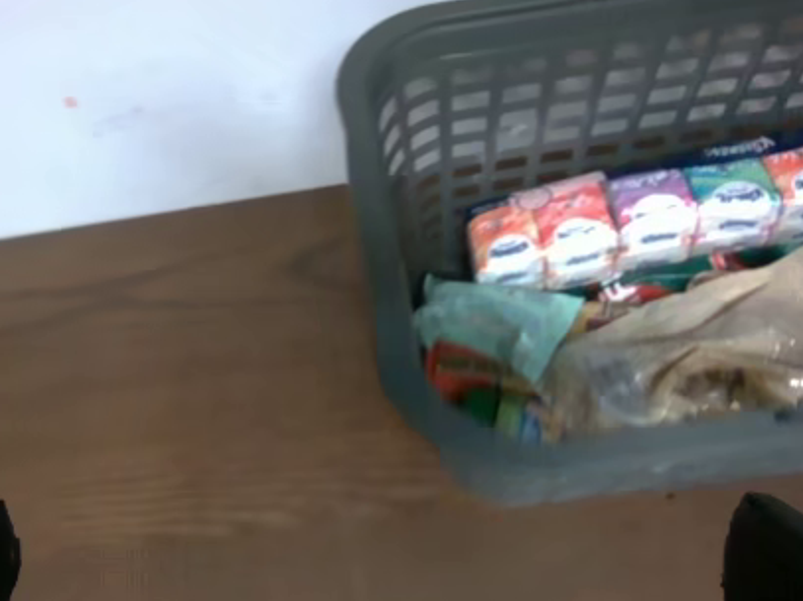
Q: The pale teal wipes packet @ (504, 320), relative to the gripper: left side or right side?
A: I'm going with right.
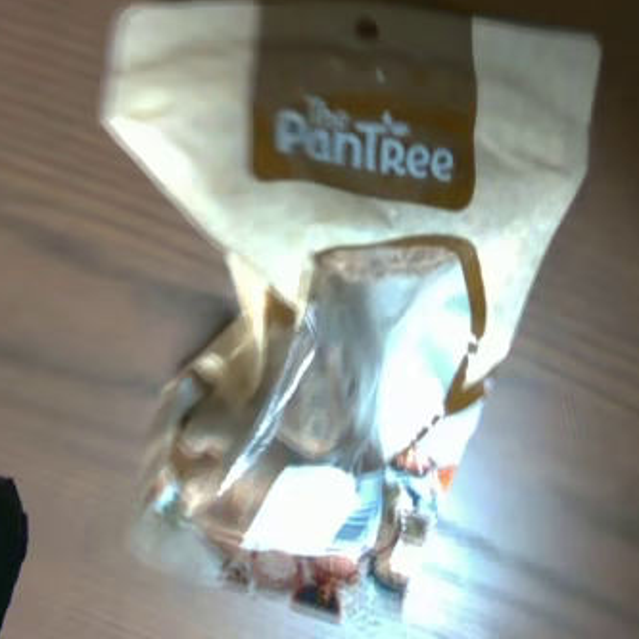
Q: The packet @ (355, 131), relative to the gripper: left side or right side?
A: I'm going with right.
